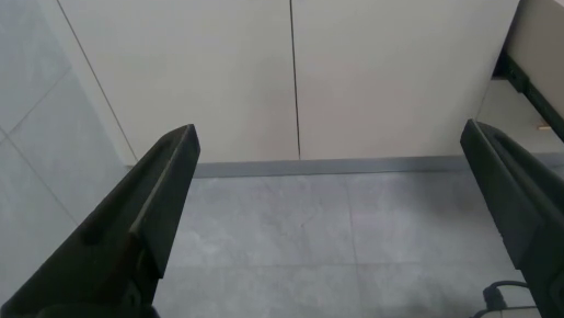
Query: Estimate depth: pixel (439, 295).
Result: around 0.763 m
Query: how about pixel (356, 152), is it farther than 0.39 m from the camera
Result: yep
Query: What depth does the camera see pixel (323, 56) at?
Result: around 0.716 m
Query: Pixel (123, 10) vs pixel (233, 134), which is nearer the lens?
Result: pixel (123, 10)
